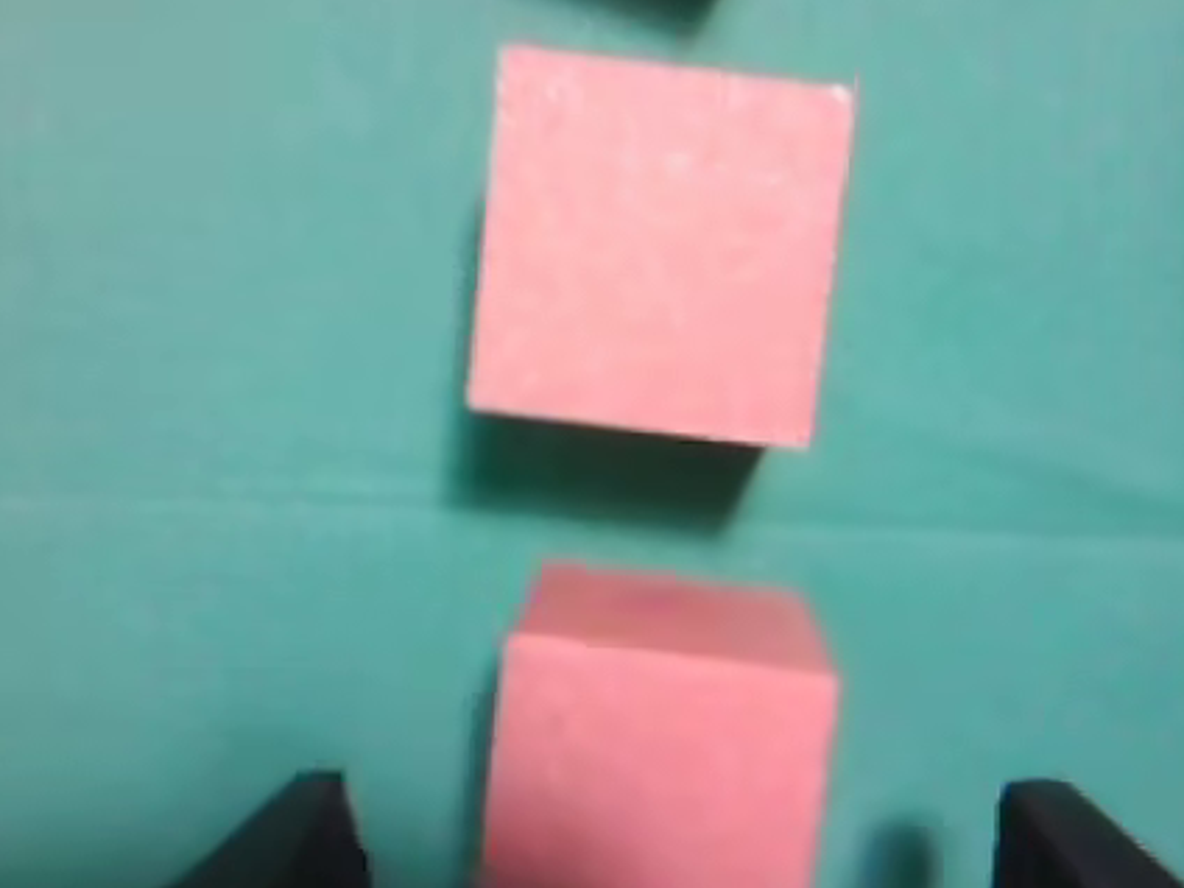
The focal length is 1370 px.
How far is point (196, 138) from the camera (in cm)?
14.5
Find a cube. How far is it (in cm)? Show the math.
Location: (666, 707)
Edges: (492, 759), (825, 800)
Span in the image = sqrt((825 - 492)**2 + (800 - 759)**2) = 336 px
True span ~ 3.0 cm
Depth = focal length * true span / span in the image = 1370 * 3.0 / 336 = 12.2 cm
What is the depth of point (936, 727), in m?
0.153
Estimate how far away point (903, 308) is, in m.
0.147
